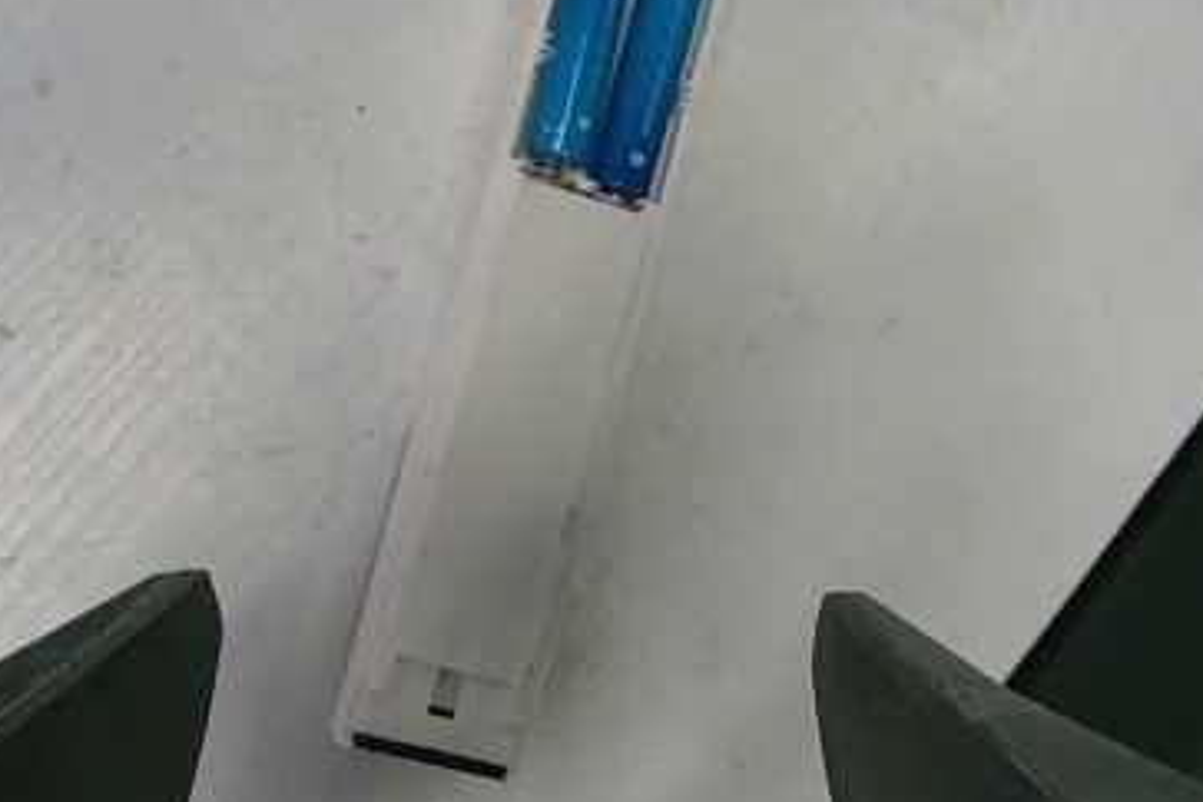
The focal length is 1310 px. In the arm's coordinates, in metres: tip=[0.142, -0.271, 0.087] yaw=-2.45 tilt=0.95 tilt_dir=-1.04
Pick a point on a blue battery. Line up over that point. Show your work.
Blue battery: pixel (584, 21)
Going straight down, the gripper lands at: (449, 593)
Gap right in the image ~ 0.019 m
Gap up in the image ~ 0.088 m
Image right, in the arm's axes = (cos(yaw), sin(yaw)) = (cos(-2.45), sin(-2.45)) = (-0.770, -0.638)
Image up, in the arm's axes = (-sin(yaw), cos(yaw)) = (0.638, -0.770)
Move = gap right * image right + gap up * image up = 0.019 * (-0.770, -0.638) + 0.088 * (0.638, -0.770) = (0.042, -0.080) m
Goal = tip + move = (0.142, -0.271) + (0.042, -0.080) = (0.184, -0.351) m
Distance to move = sqrt(0.042**2 + (-0.080)**2) = 0.090 m
Already lined up (within 0.02 m)? 0.090 >= 0.02, so no
